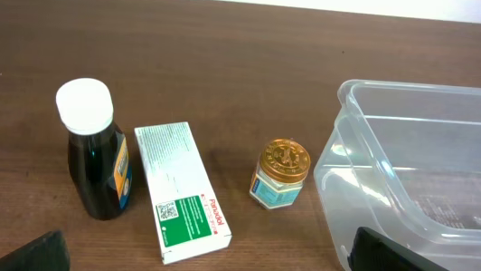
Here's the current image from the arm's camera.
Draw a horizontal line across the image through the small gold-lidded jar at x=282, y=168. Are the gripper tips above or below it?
below

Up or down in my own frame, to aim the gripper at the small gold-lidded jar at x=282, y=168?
down

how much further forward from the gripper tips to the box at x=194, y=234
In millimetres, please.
87

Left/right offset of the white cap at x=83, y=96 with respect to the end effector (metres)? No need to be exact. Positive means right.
-0.07

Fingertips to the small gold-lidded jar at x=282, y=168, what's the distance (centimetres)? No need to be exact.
14

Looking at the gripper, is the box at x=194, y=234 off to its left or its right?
left

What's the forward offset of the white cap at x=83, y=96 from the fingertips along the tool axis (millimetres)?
95

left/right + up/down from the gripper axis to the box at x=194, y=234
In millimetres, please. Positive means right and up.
[-11, -78]

